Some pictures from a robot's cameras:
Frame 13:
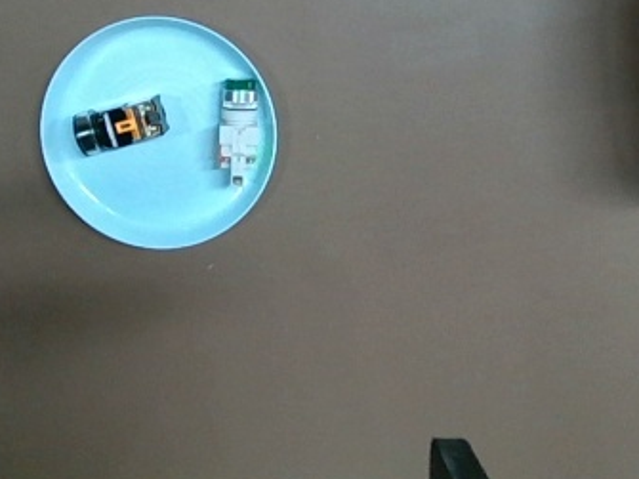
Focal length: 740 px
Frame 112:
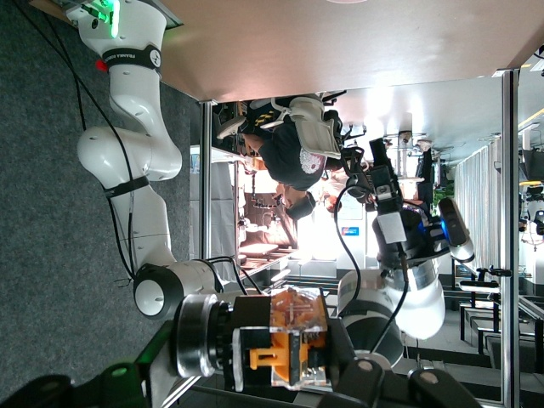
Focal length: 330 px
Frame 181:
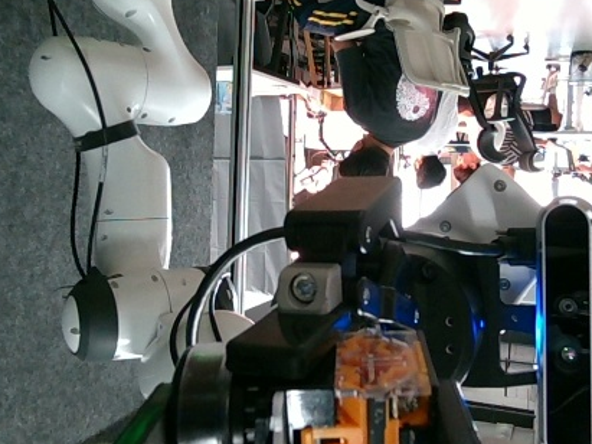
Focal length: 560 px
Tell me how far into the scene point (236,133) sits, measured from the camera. 57.9 in
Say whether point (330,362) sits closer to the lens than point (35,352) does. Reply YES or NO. YES
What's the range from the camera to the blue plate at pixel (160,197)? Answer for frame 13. 23.4 in
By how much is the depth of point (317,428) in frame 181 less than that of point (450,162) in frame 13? 18.8 in
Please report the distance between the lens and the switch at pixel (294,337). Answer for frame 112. 5.1 in
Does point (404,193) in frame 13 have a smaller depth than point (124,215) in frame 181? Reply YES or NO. YES
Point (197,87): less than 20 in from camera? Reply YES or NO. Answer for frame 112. NO
